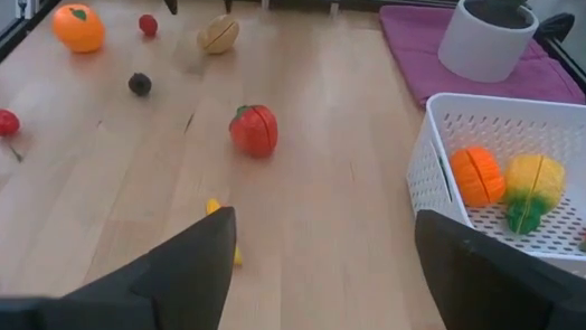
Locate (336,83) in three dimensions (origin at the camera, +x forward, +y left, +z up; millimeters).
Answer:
(450, -53, 101)

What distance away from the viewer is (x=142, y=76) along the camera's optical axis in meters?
0.392

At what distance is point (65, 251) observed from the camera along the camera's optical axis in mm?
274

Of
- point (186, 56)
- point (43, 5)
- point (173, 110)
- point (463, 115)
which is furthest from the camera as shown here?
point (43, 5)

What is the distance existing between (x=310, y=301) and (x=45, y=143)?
28.6cm

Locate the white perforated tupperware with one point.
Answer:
(442, 138)

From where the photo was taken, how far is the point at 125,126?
0.367 meters

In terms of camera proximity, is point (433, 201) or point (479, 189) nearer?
point (433, 201)

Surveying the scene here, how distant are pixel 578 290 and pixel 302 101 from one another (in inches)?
14.71

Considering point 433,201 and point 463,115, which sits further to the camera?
point 463,115

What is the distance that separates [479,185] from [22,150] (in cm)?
40.9

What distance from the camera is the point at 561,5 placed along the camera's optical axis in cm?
287.9

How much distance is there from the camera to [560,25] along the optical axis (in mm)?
550

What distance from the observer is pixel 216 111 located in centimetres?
39.5

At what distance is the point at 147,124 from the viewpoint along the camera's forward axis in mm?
372

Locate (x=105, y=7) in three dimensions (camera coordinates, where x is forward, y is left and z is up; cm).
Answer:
(52.7, 27.2, 22.9)

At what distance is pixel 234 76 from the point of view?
17.34 inches

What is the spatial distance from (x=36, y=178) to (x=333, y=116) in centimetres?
29.3
